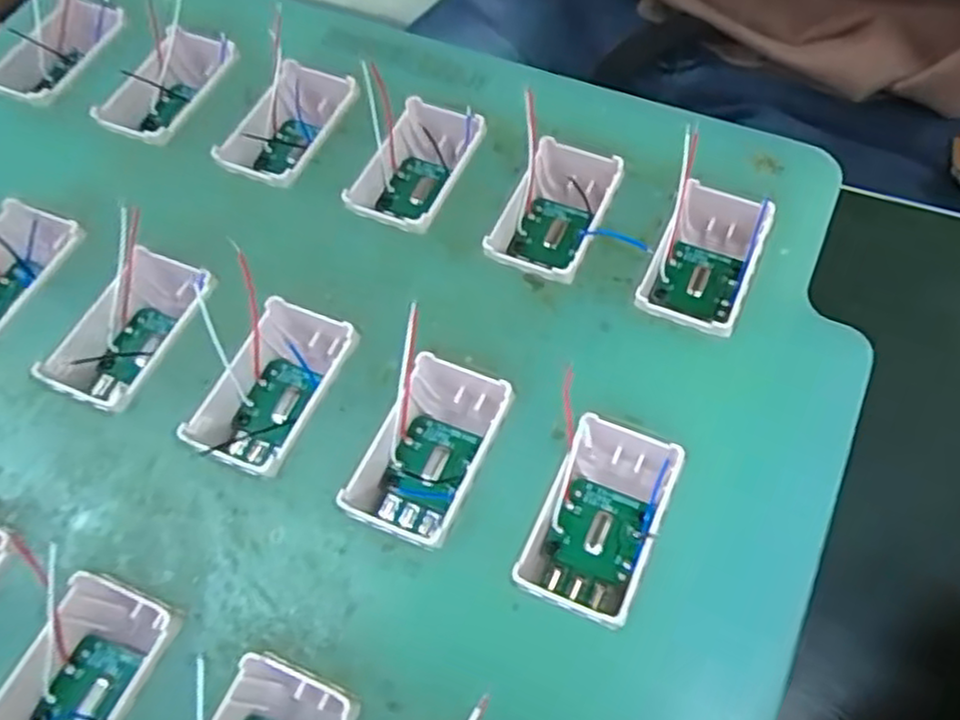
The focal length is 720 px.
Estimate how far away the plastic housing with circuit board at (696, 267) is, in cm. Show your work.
Opposite edges: (728, 193), (680, 323)
Actual size ~ 2.8 cm
Size in the image = sqrt((728 - 680)**2 + (323 - 193)**2) = 139 px
Distance = focal length * actual size / size in the image = 720 * 2.8 / 139 = 14.5 cm
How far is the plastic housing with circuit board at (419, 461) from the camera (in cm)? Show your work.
Opposite edges: (464, 367), (384, 531)
Actual size ~ 3.3 cm
Size in the image = sqrt((464 - 384)**2 + (531 - 367)**2) = 182 px
Distance = focal length * actual size / size in the image = 720 * 3.3 / 182 = 13.1 cm
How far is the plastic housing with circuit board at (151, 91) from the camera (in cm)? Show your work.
Opposite edges: (121, 134), (221, 37)
Actual size ~ 3.2 cm
Size in the image = sqrt((221 - 121)**2 + (134 - 37)**2) = 139 px
Distance = focal length * actual size / size in the image = 720 * 3.2 / 139 = 16.6 cm
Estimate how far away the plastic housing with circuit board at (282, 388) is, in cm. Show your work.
Opposite edges: (315, 312), (221, 462)
Actual size ~ 3.3 cm
Size in the image = sqrt((315 - 221)**2 + (462 - 312)**2) = 177 px
Distance = focal length * actual size / size in the image = 720 * 3.3 / 177 = 13.4 cm
